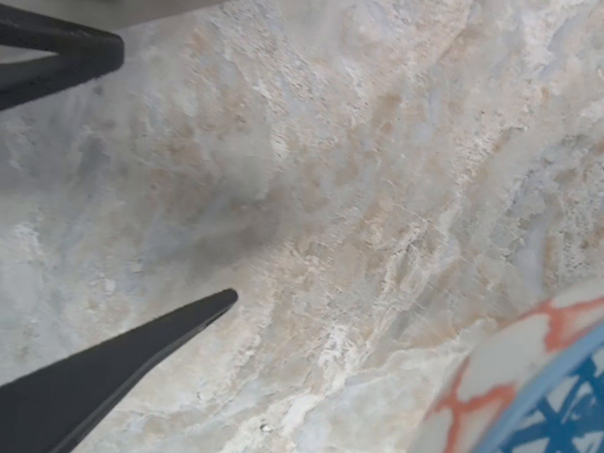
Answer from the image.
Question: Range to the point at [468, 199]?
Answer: Depth: 182 millimeters.

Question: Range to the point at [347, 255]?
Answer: Depth: 200 millimeters.

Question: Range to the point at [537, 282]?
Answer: Depth: 169 millimeters.

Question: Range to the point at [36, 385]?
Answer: Depth: 128 millimeters.

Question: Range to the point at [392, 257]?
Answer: Depth: 193 millimeters.

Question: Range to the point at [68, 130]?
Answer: Depth: 258 millimeters.

